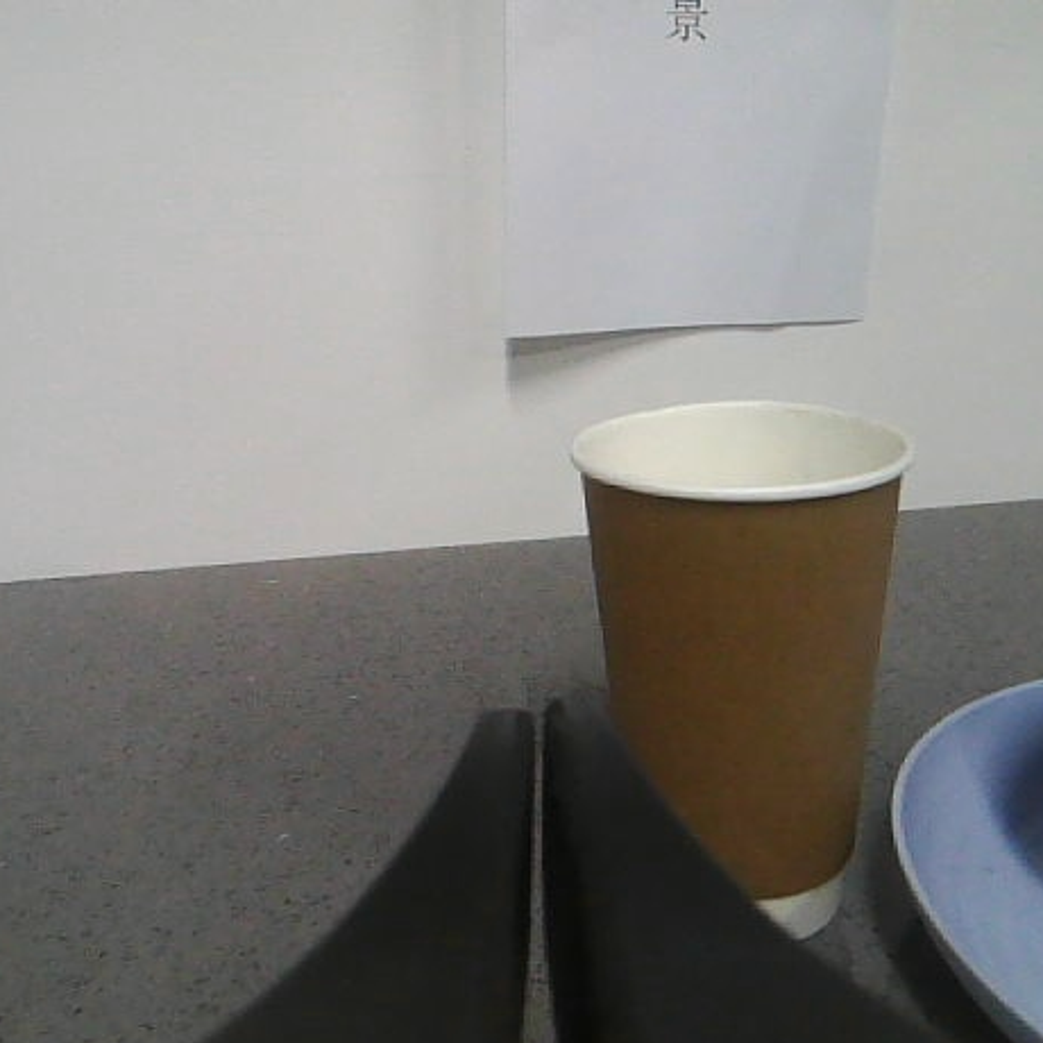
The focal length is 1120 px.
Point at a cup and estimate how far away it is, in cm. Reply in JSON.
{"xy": [740, 515], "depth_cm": 24.9}
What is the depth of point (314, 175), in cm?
56.8
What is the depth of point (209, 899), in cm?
32.2
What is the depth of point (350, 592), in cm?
55.8
